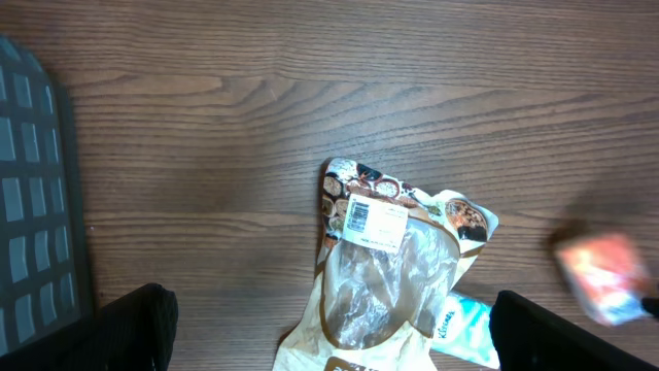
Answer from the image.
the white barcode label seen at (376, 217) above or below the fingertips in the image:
above
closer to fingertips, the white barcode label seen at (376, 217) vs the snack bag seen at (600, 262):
the white barcode label
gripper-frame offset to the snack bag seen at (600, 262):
9.7 inches to the right; 4.8 inches down; 6.7 inches forward
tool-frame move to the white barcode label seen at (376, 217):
1.4 inches to the right; 2.7 inches down; 6.3 inches forward
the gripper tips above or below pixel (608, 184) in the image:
below
